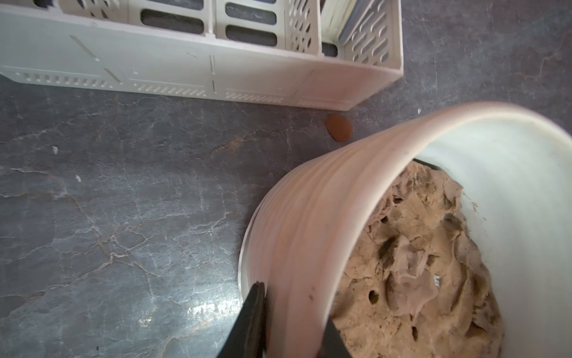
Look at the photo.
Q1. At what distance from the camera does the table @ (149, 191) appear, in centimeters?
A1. 20 cm

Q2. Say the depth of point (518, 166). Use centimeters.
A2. 12 cm

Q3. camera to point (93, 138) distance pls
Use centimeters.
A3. 18 cm

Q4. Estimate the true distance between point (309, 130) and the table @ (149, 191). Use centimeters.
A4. 18 cm

